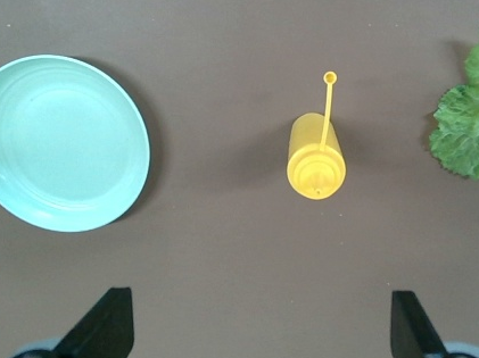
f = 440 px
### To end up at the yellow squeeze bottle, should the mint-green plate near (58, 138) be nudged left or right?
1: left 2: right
2

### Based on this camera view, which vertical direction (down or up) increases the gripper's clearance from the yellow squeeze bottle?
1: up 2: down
2

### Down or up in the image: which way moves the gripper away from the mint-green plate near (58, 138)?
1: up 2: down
2

